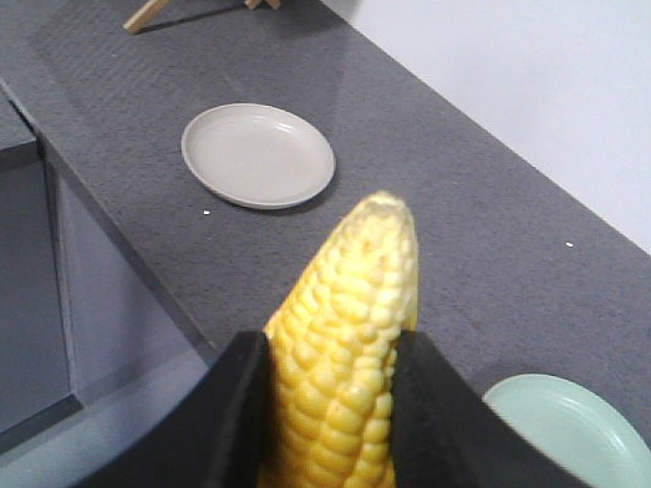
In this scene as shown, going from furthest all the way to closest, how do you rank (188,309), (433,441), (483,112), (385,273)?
(483,112) → (188,309) → (385,273) → (433,441)

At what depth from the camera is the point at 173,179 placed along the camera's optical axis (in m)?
0.762

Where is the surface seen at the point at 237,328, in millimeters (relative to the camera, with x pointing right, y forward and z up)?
(-90, 640, -86)

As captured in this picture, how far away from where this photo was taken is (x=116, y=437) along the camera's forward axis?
109.4 centimetres

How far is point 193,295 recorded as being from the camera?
0.656 metres

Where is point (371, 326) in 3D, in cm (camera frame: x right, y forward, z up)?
(0.8, 11.0, -1.5)

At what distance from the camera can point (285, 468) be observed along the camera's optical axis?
11.5 cm

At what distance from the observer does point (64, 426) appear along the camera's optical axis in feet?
4.483

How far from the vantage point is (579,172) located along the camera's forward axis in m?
0.902

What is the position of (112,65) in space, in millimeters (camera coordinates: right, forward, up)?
(-302, 883, 255)

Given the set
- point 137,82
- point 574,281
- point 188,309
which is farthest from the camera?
point 137,82

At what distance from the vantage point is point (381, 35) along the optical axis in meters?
1.082

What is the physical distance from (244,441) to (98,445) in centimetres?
140.4

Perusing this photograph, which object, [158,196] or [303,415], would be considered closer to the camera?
[303,415]

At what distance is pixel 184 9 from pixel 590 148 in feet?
2.213

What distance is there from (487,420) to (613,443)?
2.084 feet

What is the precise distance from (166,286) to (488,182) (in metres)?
0.491

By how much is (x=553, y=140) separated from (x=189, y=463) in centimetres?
92.7

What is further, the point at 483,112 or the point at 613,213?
the point at 483,112

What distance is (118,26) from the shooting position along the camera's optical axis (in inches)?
37.39

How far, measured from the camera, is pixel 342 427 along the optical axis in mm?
111

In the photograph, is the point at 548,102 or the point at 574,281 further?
the point at 548,102

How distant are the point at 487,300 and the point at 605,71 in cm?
35.6
